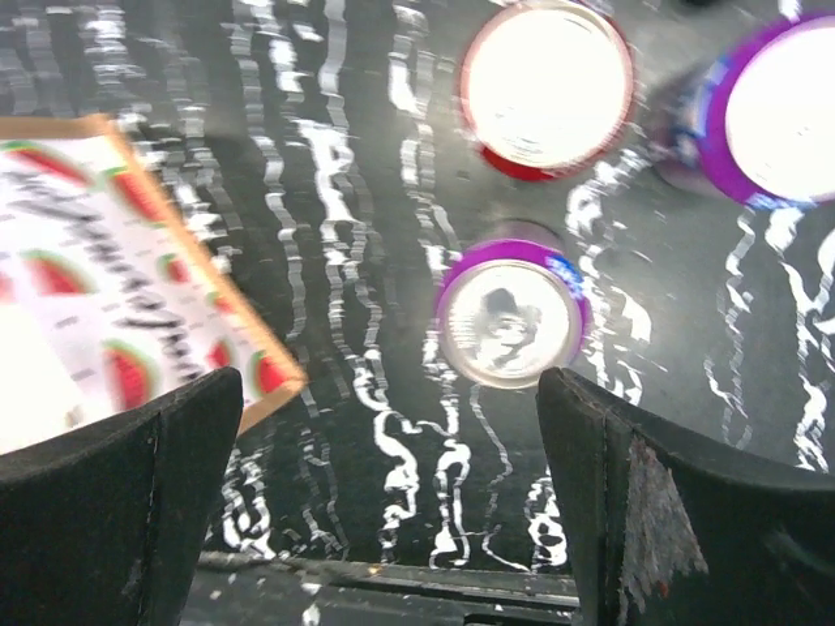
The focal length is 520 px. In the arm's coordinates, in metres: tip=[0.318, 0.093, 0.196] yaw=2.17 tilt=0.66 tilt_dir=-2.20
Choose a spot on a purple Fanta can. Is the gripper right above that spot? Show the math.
Purple Fanta can: at (512, 309)
Spot straight below the gripper: (435, 316)
Offset right in the image ≈ 0.030 m
Offset up in the image ≈ 0.005 m
Image right, in the arm's axes = (cos(yaw), sin(yaw)) = (cos(2.17), sin(2.17)) = (-0.564, 0.826)
Image up, in the arm's axes = (-sin(yaw), cos(yaw)) = (-0.826, -0.564)
Move = offset right · image right + offset up · image up = 0.030 · (-0.564, 0.826) + 0.005 · (-0.826, -0.564) = (-0.021, 0.022) m
Target = tip + move = (0.318, 0.093) + (-0.021, 0.022) = (0.297, 0.115) m
Distance to move = √((-0.021)² + 0.022²) = 0.030 m
Lined up (within 0.02 m)? 0.030 ≥ 0.02, so no
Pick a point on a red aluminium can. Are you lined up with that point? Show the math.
Red aluminium can: at (546, 85)
Spot straight below the gripper: (435, 316)
Offset right in the image ≈ 0.038 m
Offset up in the image ≈ 0.087 m
Image right, in the arm's axes = (cos(yaw), sin(yaw)) = (cos(2.17), sin(2.17)) = (-0.564, 0.826)
Image up, in the arm's axes = (-sin(yaw), cos(yaw)) = (-0.826, -0.564)
Move = offset right · image right + offset up · image up = 0.038 · (-0.564, 0.826) + 0.087 · (-0.826, -0.564) = (-0.093, -0.018) m
Target = tip + move = (0.318, 0.093) + (-0.093, -0.018) = (0.225, 0.075) m
Distance to move = √((-0.093)² + (-0.018)²) = 0.095 m
Lined up (within 0.02 m)? 0.095 ≥ 0.02, so no
